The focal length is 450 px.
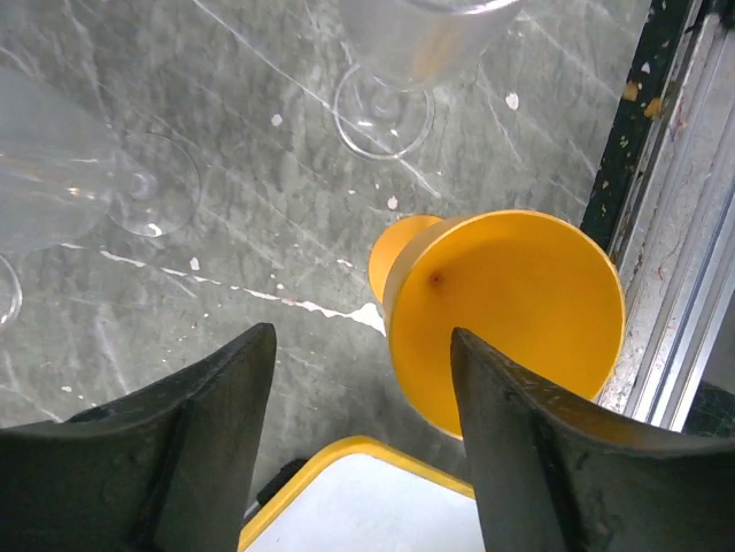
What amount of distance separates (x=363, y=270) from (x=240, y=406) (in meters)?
0.21

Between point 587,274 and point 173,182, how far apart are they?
10.17 inches

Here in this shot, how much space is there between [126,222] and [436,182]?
0.697 ft

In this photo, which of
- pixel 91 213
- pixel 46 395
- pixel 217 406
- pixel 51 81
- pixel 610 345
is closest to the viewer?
pixel 217 406

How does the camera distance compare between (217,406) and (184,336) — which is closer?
(217,406)

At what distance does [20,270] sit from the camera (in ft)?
0.99

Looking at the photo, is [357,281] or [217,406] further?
[357,281]

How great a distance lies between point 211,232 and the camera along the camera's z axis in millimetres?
306

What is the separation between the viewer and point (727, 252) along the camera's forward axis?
12.73 inches

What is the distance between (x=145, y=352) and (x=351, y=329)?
0.480ft

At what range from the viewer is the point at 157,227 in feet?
1.00

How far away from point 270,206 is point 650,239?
27.1 cm

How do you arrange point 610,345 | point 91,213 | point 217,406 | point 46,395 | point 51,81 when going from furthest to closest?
point 46,395 → point 51,81 → point 91,213 → point 610,345 → point 217,406

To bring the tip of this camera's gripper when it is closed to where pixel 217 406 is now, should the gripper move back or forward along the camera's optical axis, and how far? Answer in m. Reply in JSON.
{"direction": "back", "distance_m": 0.054}

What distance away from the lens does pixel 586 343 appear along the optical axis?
17.3cm

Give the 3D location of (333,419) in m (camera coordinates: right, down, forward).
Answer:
(-0.024, 0.102, 0.328)

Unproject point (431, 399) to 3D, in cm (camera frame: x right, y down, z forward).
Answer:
(2.4, 4.4, 16.5)

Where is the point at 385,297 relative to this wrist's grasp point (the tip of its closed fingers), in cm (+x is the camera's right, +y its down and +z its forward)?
(0.6, -1.2, 2.6)

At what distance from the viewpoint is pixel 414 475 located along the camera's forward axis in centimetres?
22.4

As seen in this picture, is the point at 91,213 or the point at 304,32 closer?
the point at 91,213

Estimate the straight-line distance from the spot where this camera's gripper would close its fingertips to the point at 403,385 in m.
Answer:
0.02

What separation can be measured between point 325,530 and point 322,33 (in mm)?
291

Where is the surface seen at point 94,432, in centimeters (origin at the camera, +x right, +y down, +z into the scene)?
(-3.8, 2.1, 6.2)

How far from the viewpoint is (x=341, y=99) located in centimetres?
29.9

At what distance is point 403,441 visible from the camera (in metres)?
0.33

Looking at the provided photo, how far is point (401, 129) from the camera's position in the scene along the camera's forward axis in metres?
0.30

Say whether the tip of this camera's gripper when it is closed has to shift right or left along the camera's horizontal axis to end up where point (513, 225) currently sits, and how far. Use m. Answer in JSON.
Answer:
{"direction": "right", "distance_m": 0.053}
